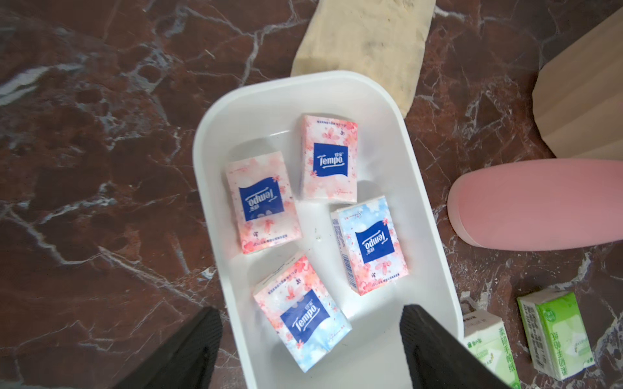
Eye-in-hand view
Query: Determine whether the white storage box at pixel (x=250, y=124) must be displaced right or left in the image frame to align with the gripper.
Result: right
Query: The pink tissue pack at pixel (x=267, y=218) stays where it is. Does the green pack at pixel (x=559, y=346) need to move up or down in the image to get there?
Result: up
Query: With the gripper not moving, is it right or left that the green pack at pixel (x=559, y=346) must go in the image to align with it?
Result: left
